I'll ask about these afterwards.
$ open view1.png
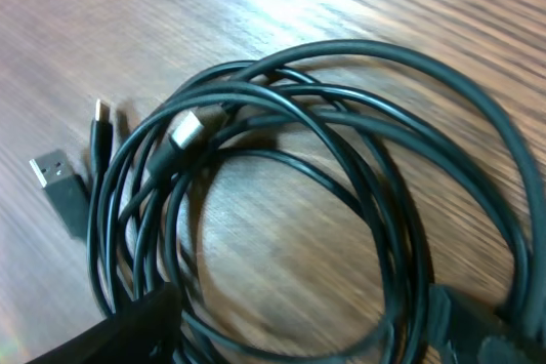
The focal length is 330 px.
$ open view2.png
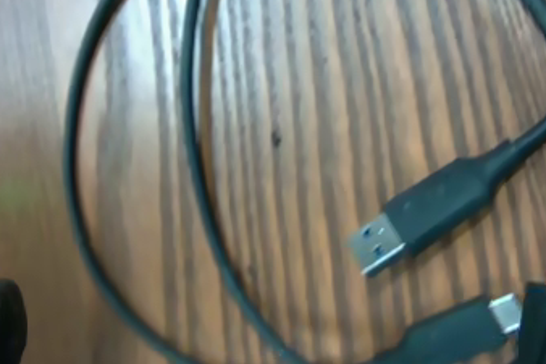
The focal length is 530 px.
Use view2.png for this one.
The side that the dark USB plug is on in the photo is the right.
